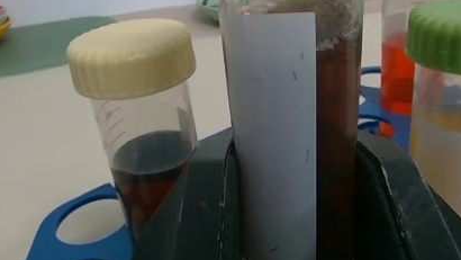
Operator: How far is the cream cap at <135, 59> from where the picture was taken? Answer in a sentence.
Robot: The image puts the cream cap at <135, 59> at a depth of 4.4 in.
Operator: gripper aperture needed for the cream cap at <135, 59>? Answer in a sentence.
Robot: The cream cap at <135, 59> is approximately 1.3 in in width.
